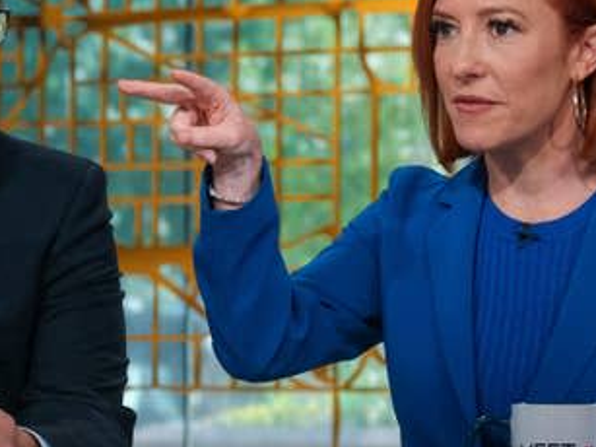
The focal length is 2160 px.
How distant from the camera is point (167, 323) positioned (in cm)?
540

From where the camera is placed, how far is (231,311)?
8.01 feet

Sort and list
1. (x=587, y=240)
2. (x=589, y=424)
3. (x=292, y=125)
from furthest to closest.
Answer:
(x=292, y=125) > (x=587, y=240) > (x=589, y=424)

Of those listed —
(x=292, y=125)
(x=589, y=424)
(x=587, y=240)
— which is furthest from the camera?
(x=292, y=125)

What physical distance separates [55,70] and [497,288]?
318 cm

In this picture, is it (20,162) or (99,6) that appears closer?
(20,162)

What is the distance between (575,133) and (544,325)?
9.4 inches

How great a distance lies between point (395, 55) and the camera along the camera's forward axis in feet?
17.3

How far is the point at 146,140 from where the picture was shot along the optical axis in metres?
5.44

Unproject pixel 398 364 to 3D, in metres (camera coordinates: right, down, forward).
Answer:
(0.12, 0.16, 2.47)

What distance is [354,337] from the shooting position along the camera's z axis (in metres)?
2.58

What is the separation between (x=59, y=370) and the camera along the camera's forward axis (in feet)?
8.38

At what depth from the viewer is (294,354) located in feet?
8.18

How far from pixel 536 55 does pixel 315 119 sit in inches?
112

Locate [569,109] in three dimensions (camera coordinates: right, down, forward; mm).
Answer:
(316, -132, 2523)

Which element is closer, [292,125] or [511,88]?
[511,88]

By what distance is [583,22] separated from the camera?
2.51 metres

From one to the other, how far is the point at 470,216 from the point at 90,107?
3067 mm

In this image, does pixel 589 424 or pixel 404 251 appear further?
pixel 404 251

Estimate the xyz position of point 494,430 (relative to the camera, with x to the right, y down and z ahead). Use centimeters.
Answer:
(21, 22, 229)

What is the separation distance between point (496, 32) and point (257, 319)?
42 centimetres

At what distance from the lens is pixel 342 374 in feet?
17.2

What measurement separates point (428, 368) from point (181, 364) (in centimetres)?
295
